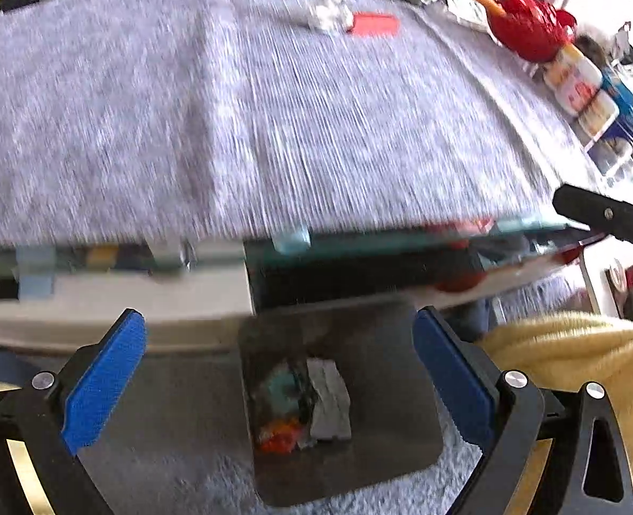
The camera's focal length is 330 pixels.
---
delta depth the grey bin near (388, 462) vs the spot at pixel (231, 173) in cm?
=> The gap is 9.6 cm.
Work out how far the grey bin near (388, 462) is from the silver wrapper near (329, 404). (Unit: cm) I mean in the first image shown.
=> 18.6 cm
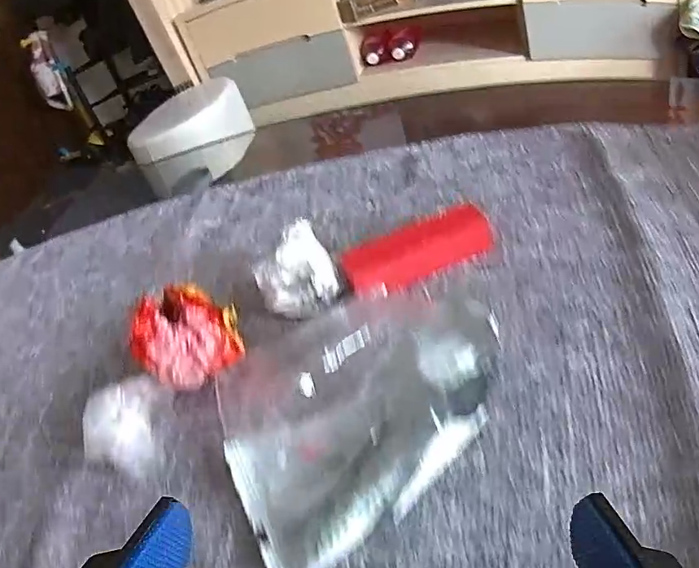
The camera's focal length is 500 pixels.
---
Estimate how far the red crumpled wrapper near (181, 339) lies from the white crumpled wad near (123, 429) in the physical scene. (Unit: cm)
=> It's about 5.1 cm.
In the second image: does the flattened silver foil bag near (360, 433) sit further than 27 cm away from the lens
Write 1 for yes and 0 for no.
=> 0
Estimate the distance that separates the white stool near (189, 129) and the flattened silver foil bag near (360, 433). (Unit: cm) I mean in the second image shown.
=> The distance is about 115.8 cm.
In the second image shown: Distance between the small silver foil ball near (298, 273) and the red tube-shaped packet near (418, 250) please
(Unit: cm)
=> 6.2 cm or so.
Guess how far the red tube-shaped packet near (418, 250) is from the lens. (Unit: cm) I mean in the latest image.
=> It's about 25.3 cm away.
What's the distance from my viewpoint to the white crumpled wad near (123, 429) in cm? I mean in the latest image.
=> About 21.1 cm.
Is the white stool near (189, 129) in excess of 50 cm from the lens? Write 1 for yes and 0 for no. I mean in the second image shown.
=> 1
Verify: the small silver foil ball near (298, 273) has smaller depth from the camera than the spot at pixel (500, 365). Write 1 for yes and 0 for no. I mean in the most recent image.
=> 0
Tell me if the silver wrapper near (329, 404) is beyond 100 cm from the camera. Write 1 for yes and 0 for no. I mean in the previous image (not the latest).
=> 0
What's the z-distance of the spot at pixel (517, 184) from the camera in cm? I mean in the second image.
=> It's about 30.2 cm away.
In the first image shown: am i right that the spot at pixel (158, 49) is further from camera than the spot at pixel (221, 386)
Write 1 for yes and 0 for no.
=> 0
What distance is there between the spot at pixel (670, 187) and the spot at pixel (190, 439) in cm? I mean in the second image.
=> They're about 31.1 cm apart.
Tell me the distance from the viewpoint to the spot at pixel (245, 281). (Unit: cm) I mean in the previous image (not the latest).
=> 32.5 cm, roughly.
